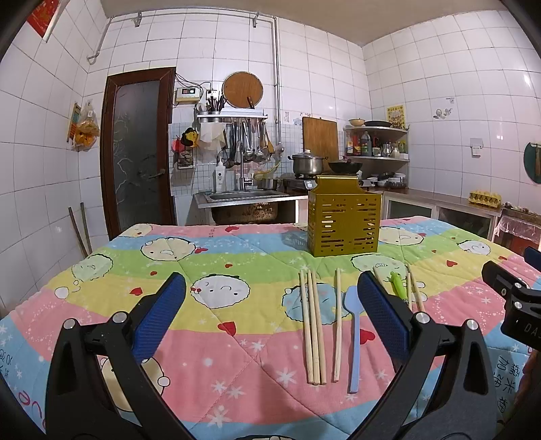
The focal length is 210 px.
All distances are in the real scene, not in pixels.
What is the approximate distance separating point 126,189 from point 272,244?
154.5 centimetres

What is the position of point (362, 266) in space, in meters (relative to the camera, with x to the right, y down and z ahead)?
(0.170, 0.094, 0.353)

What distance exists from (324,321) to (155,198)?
1.678 m

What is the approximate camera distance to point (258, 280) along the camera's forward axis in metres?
0.332

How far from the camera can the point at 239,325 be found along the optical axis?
0.738ft

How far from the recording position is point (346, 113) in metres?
2.070

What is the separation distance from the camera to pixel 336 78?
1941 mm

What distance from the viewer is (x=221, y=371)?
0.154m

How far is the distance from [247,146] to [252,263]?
1.406 meters

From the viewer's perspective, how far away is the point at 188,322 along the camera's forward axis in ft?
0.728

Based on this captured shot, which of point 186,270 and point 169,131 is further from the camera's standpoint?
point 169,131

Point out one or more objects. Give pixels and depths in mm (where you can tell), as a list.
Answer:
- blue-looking spoon [356,329]: 201 mm
- sink [243,196]
- gold slotted utensil holder [344,223]: 412 mm
- striped cartoon quilt [216,291]: 296 mm
- door [137,149]: 1394 mm
- green-handled fork [397,283]: 273 mm

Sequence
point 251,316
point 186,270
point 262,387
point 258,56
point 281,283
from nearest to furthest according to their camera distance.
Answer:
point 262,387
point 251,316
point 281,283
point 186,270
point 258,56

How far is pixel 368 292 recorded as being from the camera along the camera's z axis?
93mm

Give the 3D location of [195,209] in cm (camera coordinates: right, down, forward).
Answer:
(-62.4, -5.2, 165.8)

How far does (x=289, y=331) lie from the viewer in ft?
0.710

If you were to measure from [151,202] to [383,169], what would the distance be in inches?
96.28

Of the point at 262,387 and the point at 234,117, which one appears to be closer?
the point at 262,387
